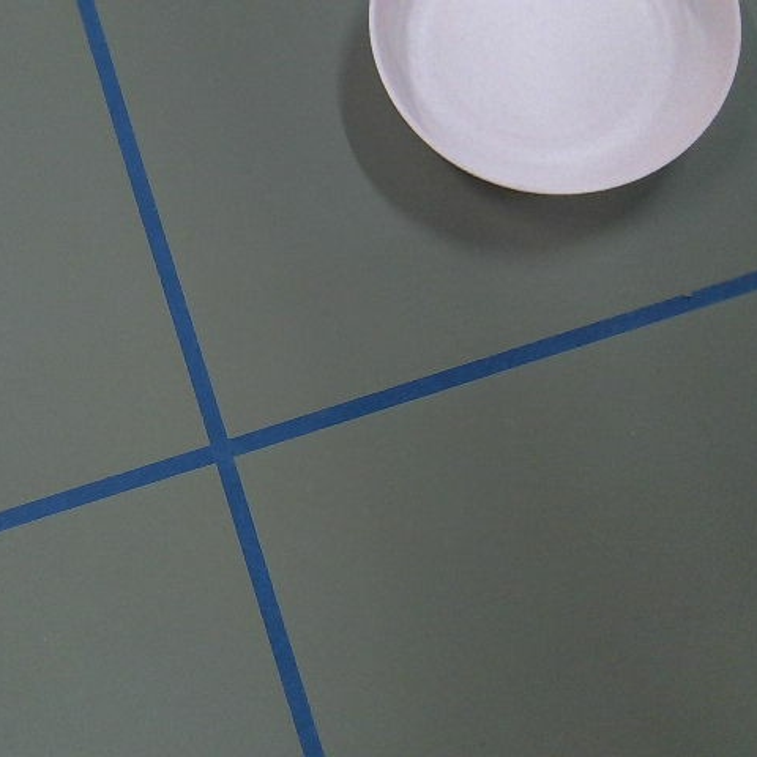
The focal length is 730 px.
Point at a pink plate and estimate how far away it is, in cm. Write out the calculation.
Pixel: (543, 95)
Endpoints: (391, 96), (726, 96)
Span in pixels = 726 − 391 = 335 px
Actual span ≈ 17.7 cm
Depth = focal length × actual span ÷ span in pixels = 730 × 17.7 ÷ 335 = 38.6 cm
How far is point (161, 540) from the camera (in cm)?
40.0
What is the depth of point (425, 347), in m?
0.406
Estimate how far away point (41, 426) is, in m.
0.409
